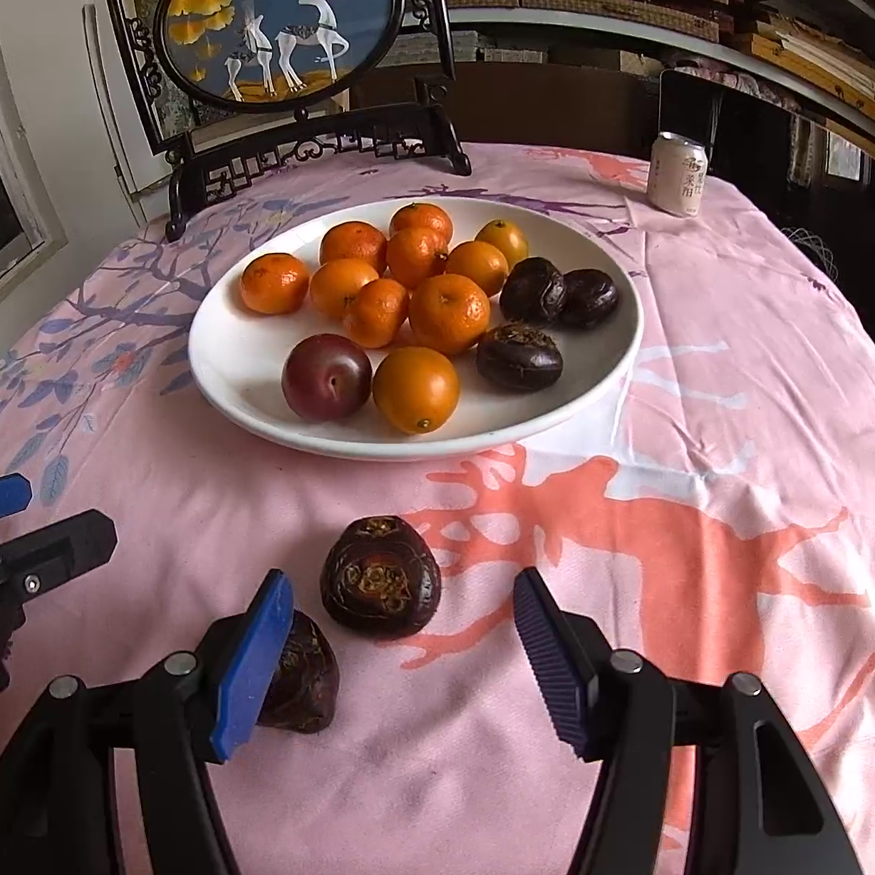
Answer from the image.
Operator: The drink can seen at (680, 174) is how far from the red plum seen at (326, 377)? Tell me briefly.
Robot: It comes to 43.6 cm.
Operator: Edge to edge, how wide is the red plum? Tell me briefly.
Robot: My estimate is 3.9 cm.
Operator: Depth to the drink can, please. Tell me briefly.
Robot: Roughly 31.4 cm.
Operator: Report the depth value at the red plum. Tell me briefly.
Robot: About 17.8 cm from the camera.
